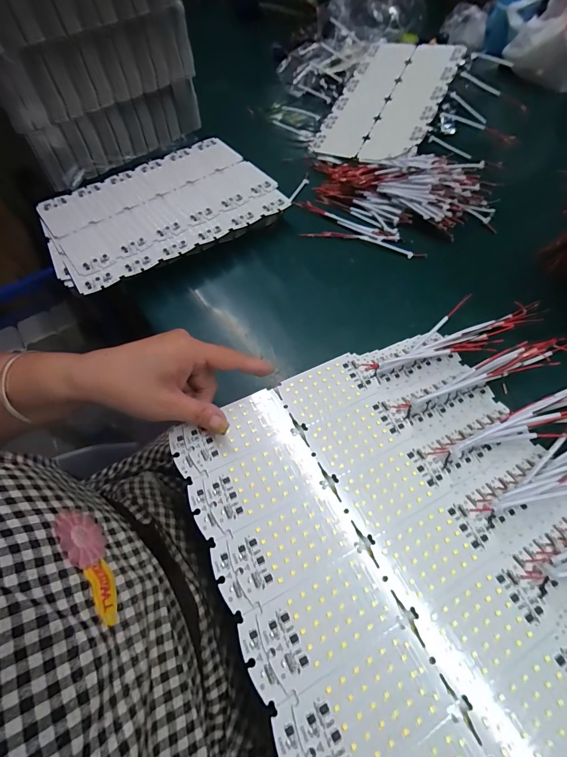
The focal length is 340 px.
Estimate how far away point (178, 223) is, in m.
0.458
